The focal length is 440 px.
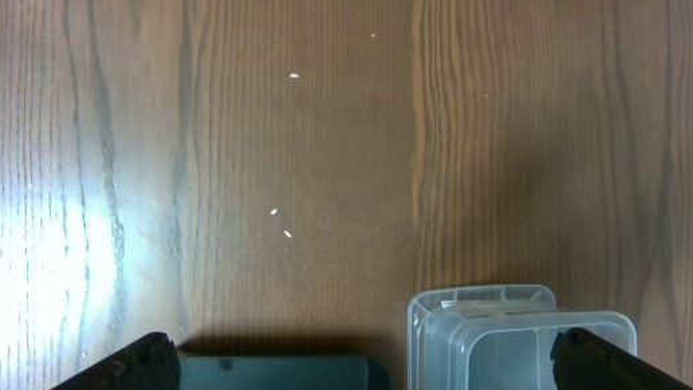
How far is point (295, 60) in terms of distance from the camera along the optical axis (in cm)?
37.3

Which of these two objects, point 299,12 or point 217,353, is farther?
point 299,12

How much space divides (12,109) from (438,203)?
34.6 cm

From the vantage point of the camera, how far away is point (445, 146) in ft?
1.292

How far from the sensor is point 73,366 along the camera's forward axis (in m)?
0.332

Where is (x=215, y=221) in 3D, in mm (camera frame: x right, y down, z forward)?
(-105, 22, 355)

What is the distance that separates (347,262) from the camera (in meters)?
0.373

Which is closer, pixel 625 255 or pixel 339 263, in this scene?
pixel 339 263

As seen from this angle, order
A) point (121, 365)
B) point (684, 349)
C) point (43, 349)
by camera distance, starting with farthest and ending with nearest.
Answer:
1. point (684, 349)
2. point (43, 349)
3. point (121, 365)

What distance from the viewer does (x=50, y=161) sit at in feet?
1.101

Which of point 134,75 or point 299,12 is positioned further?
point 299,12

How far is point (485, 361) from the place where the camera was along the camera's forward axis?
0.388m

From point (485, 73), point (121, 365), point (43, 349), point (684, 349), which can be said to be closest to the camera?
point (121, 365)

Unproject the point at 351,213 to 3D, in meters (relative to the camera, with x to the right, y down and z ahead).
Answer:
(0.005, 0.016, 0.376)

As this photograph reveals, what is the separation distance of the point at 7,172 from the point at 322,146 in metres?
0.237

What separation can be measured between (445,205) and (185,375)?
0.258 meters

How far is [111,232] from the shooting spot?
341mm

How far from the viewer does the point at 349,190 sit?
37.6 cm

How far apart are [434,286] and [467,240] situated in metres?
0.051

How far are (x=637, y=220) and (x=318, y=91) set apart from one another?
0.343 m

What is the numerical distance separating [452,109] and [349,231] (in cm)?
14.7

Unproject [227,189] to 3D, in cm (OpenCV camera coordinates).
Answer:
(-9.6, -0.4, 35.8)

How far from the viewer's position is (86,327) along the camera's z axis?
33.5 cm
